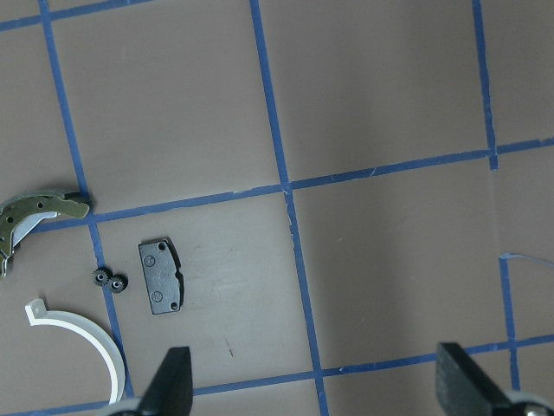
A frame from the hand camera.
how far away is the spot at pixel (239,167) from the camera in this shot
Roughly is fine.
47 centimetres.

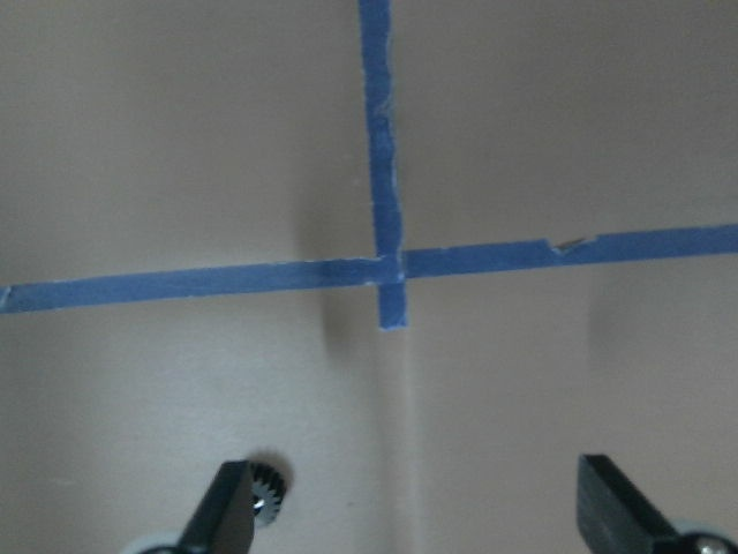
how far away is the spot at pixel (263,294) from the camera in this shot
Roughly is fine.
19 centimetres.

